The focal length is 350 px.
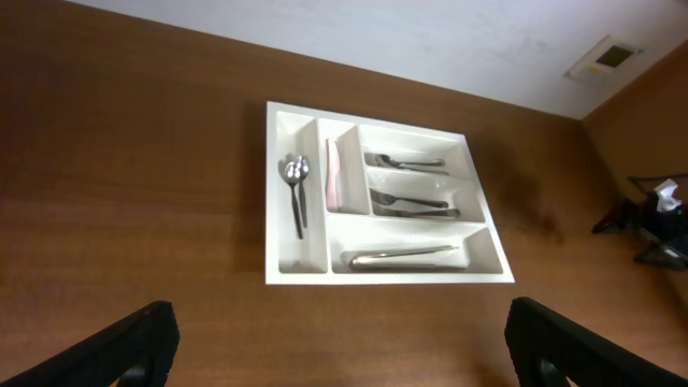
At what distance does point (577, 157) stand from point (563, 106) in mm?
172

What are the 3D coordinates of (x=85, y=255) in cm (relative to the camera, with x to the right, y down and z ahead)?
(-33.9, 7.9, 45.0)

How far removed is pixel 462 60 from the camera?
2.833 ft

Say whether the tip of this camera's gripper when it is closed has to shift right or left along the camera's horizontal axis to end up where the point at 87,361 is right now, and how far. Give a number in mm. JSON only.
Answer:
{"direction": "left", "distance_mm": 46}

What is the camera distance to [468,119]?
0.895 metres

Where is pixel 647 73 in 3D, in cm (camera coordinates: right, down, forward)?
(84.4, -33.7, 96.4)

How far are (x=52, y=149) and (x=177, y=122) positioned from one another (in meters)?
0.178

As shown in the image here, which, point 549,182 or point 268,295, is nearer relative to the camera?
point 268,295

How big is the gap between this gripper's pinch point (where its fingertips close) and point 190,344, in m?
0.429

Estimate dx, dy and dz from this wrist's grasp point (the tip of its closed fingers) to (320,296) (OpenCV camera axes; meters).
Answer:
(-0.036, 0.121, 0.438)

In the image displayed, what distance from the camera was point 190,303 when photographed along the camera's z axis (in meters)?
0.465

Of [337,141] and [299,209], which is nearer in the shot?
[299,209]

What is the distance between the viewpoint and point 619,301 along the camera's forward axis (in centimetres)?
75.4

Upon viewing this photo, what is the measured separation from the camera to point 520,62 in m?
0.888

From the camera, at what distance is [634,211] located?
2.059 feet

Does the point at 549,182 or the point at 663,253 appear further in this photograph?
the point at 549,182

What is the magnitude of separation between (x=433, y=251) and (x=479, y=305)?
0.126 meters

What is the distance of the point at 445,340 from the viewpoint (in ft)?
1.859

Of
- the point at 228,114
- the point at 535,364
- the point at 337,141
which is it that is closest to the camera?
the point at 535,364

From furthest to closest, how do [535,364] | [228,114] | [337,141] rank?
[337,141] → [228,114] → [535,364]

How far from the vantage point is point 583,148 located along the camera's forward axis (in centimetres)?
102.3

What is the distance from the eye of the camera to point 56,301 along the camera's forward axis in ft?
1.366

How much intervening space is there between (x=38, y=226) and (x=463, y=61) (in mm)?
890

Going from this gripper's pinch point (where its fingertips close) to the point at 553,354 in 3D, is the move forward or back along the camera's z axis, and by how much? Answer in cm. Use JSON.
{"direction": "back", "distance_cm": 1.9}

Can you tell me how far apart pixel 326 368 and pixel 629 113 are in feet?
3.624

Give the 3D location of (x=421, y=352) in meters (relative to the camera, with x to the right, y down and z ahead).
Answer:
(0.120, 0.246, 0.543)

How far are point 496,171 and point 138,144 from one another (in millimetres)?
743
